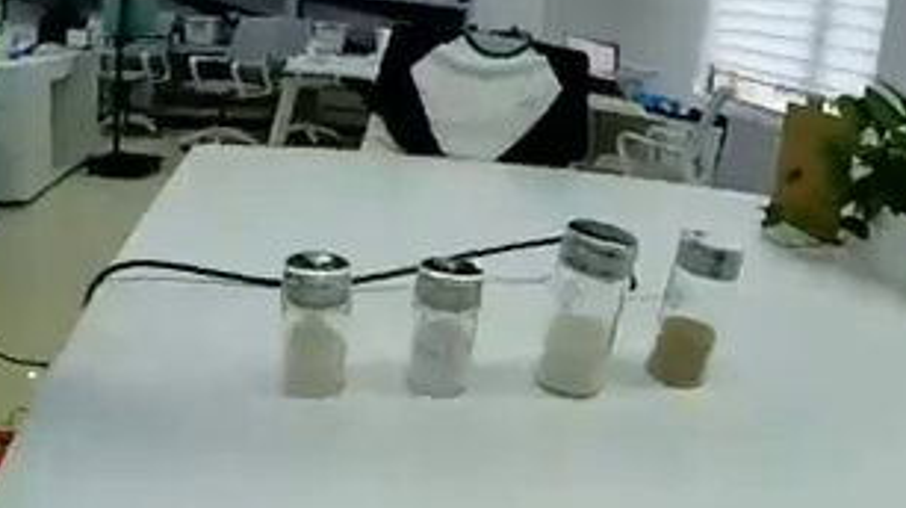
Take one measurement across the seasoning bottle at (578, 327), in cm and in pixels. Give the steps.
Actual span ≈ 12.7 cm
Endpoints: (562, 395), (604, 226)
Apparent span = √((604 − 562)² + (395 − 226)²) = 174 px
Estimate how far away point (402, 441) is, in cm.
37.9
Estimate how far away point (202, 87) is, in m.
3.867
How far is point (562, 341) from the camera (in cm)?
44.1
